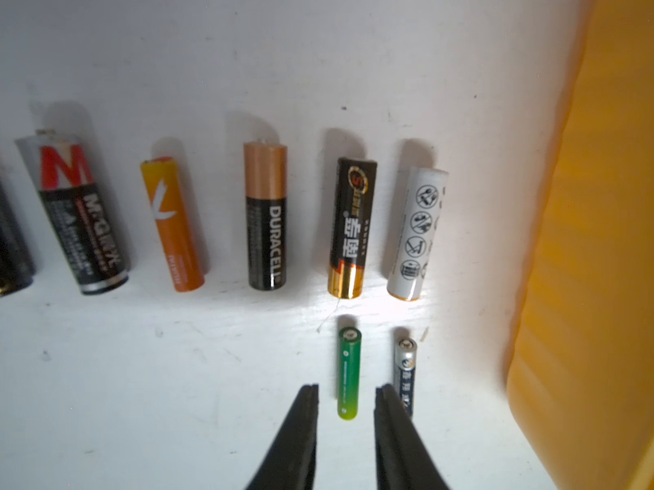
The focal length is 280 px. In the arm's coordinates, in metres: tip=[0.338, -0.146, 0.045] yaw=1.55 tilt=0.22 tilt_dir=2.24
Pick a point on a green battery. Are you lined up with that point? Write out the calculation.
Green battery: pixel (349, 360)
Going straight down, the gripper lands at: (339, 346)
Offset right in the image ≈ 0.004 m
Offset up in the image ≈ -0.006 m
Image right, in the arm's axes = (cos(yaw), sin(yaw)) = (cos(1.55), sin(1.55)) = (0.021, 1.000)
Image up, in the arm's axes = (-sin(yaw), cos(yaw)) = (-1.000, 0.021)
Move = offset right × image right + offset up × image up = 0.004 × (0.021, 1.000) + (-0.006) × (-1.000, 0.021) = (0.006, 0.004) m
New position = tip + move = (0.338, -0.146) + (0.006, 0.004) = (0.344, -0.142) m
Distance to move = √(0.006² + 0.004²) = 0.007 m
Lined up (within 0.02 m)? 0.007 < 0.02, so yes
